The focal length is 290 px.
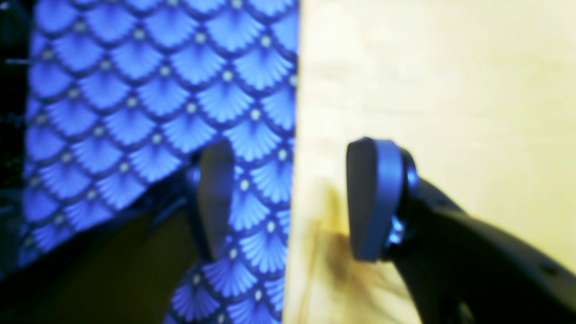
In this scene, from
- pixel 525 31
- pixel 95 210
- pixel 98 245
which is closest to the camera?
pixel 98 245

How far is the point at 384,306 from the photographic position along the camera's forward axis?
144 millimetres

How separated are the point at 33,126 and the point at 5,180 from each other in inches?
30.53

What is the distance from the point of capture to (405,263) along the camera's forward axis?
0.09 metres

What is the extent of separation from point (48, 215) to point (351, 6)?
0.745 feet

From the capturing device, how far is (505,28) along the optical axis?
137 mm

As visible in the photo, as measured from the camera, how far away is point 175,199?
0.267 ft

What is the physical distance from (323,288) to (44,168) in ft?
0.64

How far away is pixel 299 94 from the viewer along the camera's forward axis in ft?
0.51

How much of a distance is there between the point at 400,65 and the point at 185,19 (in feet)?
0.41

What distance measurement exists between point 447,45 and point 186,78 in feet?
0.46

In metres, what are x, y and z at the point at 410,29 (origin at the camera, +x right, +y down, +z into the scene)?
(0.060, -0.065, 0.146)

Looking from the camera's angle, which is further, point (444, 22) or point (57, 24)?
point (57, 24)

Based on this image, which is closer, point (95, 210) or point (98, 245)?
point (98, 245)

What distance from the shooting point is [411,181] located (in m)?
0.08

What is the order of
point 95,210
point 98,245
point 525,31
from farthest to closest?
point 95,210, point 525,31, point 98,245

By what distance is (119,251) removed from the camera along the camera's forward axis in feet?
0.20

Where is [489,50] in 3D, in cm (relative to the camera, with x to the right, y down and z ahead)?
(9.5, -5.3, 13.8)

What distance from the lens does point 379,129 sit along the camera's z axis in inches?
5.80

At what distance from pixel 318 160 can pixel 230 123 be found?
0.182 ft

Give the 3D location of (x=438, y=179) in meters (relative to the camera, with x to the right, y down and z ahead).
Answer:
(0.074, 0.009, 0.141)

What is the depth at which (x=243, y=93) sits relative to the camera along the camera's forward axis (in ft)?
0.55
